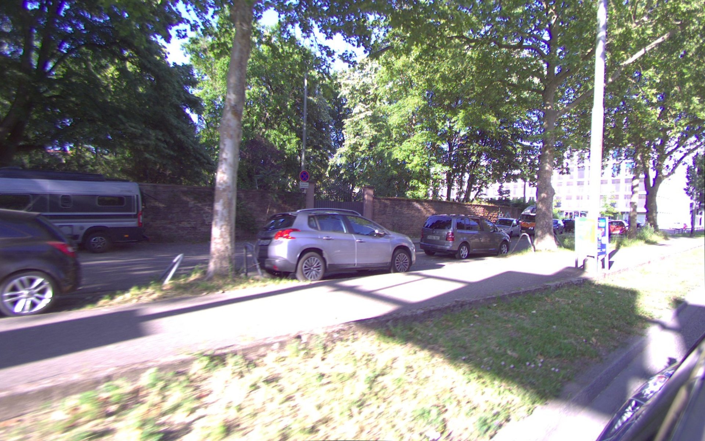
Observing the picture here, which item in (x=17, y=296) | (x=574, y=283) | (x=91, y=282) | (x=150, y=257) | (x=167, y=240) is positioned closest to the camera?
(x=17, y=296)

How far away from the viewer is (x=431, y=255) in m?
14.1

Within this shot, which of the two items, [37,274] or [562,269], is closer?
[37,274]

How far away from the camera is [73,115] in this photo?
54.2 ft

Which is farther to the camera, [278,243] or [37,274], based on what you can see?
[278,243]

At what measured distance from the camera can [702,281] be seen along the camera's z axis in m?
8.14

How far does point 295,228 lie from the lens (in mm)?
7376

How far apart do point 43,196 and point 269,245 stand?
31.3 feet

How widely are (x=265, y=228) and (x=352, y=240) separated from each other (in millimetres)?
1880

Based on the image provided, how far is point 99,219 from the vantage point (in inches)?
506

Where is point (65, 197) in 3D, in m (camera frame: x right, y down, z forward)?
(-9.53, -0.60, 12.30)

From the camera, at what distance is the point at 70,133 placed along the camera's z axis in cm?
1748

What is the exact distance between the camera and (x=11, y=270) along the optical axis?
4.83m

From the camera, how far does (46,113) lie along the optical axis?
593 inches

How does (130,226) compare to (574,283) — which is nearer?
(574,283)

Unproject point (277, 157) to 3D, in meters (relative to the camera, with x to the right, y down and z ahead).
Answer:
(-6.27, -5.06, 32.32)

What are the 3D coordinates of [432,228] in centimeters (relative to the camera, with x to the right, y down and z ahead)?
(319, 45, 1371)

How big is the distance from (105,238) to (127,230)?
71 centimetres

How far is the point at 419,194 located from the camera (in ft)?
91.3

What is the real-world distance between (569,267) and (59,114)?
2005 centimetres

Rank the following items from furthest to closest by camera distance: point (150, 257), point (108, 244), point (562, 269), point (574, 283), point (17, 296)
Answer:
point (108, 244) > point (150, 257) > point (562, 269) > point (574, 283) > point (17, 296)

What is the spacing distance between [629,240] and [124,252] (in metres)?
23.9

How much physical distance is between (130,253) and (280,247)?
29.3 feet
